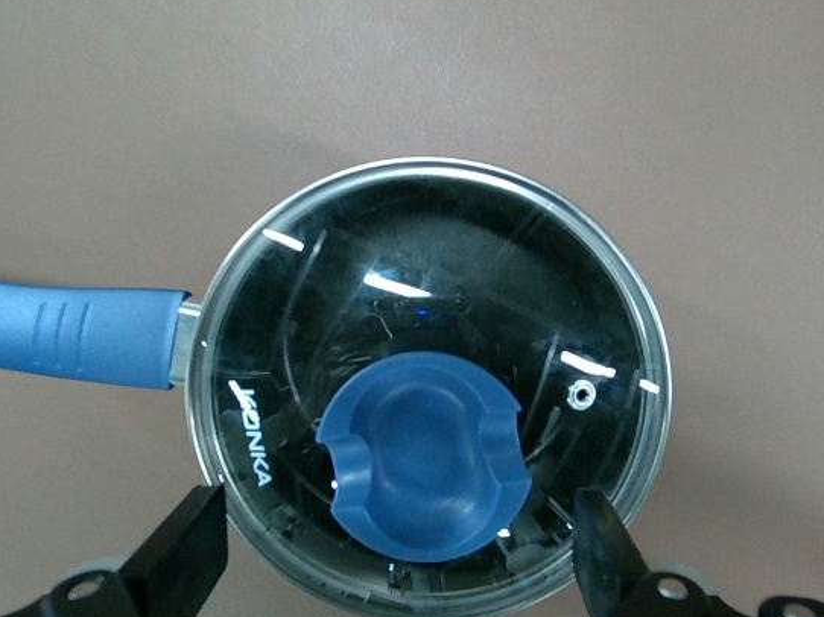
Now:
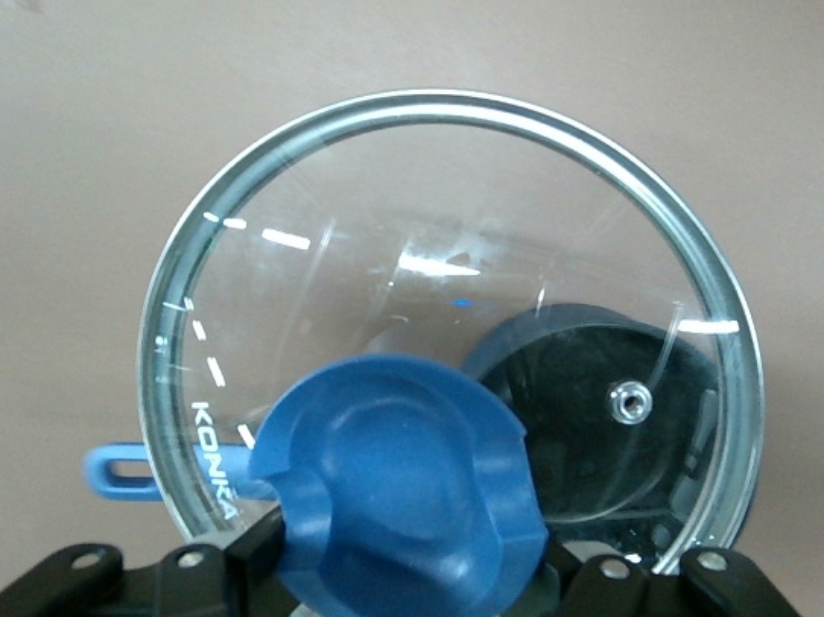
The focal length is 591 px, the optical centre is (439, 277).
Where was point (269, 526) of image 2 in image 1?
on the gripper
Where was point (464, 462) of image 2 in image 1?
moved
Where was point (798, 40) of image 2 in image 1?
out of view
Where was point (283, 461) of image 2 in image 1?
moved
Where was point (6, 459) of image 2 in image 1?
out of view
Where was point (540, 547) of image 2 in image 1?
on the gripper
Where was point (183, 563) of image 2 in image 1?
on the gripper
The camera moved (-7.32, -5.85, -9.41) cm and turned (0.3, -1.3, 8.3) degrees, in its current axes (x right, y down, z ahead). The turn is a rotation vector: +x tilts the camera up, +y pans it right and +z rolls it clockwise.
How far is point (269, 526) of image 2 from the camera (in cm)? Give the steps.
Match in image 1: it moves with the camera, so can't triangulate
Depth ≈ 12.5 cm
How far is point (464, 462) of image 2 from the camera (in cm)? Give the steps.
Match in image 1: it moved, so can't triangulate
Depth ≈ 12.4 cm
